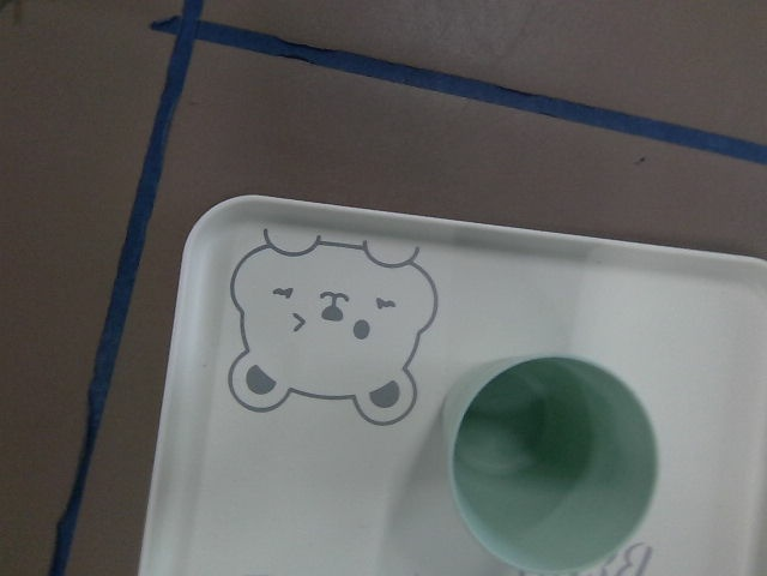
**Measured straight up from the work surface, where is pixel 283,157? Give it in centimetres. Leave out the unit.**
0.0

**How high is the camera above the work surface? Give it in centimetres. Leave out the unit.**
27.8

